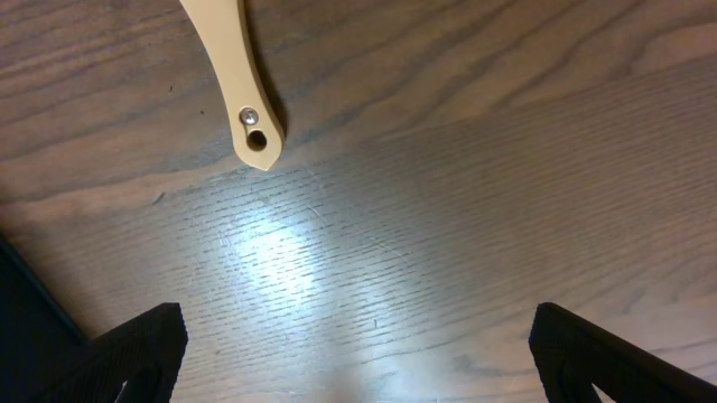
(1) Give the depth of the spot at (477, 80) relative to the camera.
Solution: 19.6 cm
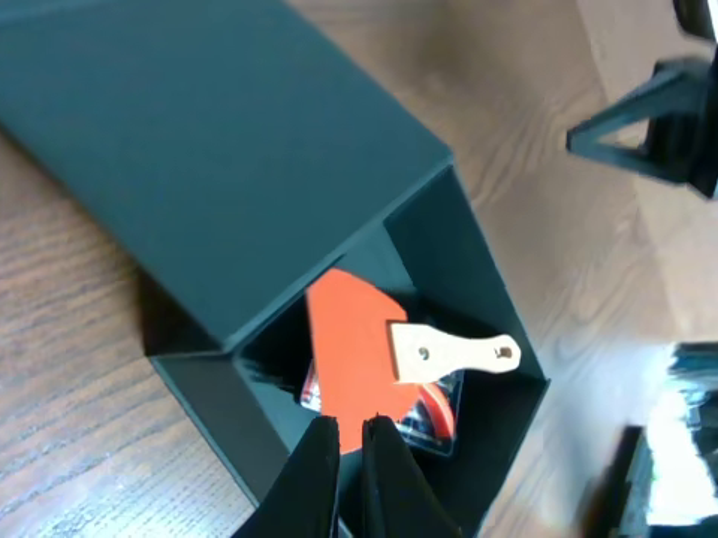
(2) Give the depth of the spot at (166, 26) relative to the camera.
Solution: 26.3 cm
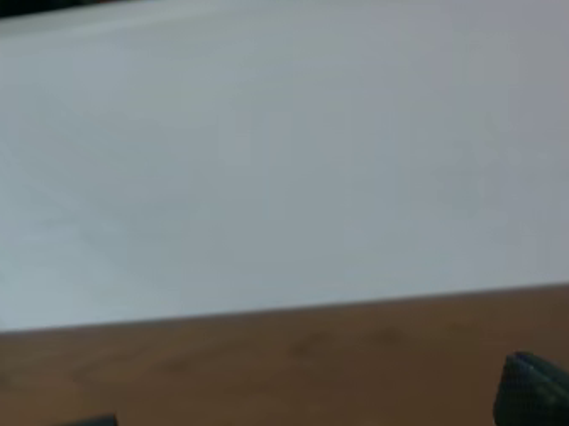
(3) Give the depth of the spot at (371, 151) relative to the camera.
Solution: 61.4 cm
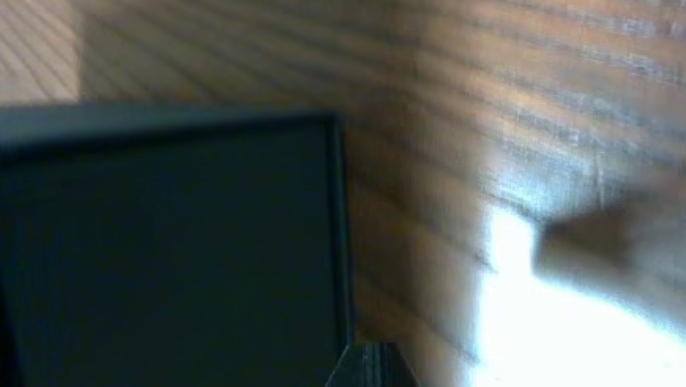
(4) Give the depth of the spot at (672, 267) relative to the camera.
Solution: 8.6 cm
